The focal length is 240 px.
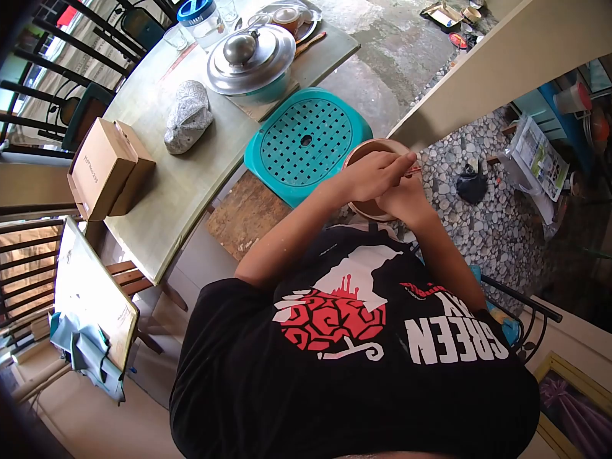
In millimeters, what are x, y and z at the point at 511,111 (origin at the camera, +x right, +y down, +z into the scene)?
(1833, -1074, 1299)

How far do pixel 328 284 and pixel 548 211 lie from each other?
1961mm

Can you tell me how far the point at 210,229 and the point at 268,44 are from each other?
35.87 inches

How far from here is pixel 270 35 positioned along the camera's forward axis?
47.2 cm

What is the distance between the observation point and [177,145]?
2.041 ft

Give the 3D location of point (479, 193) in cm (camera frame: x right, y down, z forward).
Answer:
(129.9, -26.9, 140.1)

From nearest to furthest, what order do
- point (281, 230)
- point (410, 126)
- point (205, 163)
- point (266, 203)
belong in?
1. point (281, 230)
2. point (205, 163)
3. point (410, 126)
4. point (266, 203)

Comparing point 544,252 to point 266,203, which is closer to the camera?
point 266,203

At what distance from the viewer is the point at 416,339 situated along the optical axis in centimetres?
18.5

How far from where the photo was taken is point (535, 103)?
758 millimetres

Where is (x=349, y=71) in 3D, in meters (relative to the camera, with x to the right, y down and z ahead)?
(0.288, -1.129, 1.380)

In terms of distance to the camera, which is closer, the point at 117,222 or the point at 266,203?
the point at 117,222

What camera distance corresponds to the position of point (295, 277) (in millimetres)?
332

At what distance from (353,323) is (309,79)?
0.722 meters

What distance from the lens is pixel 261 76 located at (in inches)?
19.10

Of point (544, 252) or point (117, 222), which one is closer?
point (117, 222)

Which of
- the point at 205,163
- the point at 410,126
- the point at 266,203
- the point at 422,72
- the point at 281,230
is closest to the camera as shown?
the point at 281,230

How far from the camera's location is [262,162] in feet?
1.952

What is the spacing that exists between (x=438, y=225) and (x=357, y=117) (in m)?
0.375

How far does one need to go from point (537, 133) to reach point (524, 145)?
0.301 m

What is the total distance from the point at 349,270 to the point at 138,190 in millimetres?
824

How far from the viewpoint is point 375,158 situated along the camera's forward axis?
0.303m

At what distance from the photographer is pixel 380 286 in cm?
27.6
